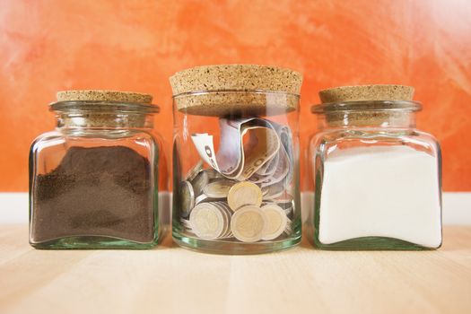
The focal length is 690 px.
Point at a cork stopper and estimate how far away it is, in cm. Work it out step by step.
Location: (236, 90)
Endpoints: (172, 90), (300, 90)
Apparent span = 300 - 172 = 128 px
Real span ~ 9.1 cm
Distance from the camera = focal length * real span / apparent span = 690 * 9.1 / 128 = 49.1 cm
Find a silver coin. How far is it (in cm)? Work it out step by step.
Location: (186, 198)
Endpoints: (186, 181), (186, 216)
Apparent span = 216 - 181 = 35 px
Real span ~ 2.6 cm
Distance from the camera = focal length * real span / apparent span = 690 * 2.6 / 35 = 51.3 cm
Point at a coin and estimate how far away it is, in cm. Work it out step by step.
Location: (274, 221)
Endpoints: (273, 239), (274, 204)
Apparent span = sqrt((274 - 273)**2 + (239 - 204)**2) = 35 px
Real span ~ 2.5 cm
Distance from the camera = focal length * real span / apparent span = 690 * 2.5 / 35 = 49.3 cm
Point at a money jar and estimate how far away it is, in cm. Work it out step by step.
Location: (236, 158)
Endpoints: (236, 65), (236, 253)
Apparent span = 253 - 65 = 188 px
Real span ~ 13.6 cm
Distance from the camera = focal length * real span / apparent span = 690 * 13.6 / 188 = 49.9 cm
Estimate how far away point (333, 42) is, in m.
0.61
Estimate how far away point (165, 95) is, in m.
0.62
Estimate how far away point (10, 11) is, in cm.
61.5
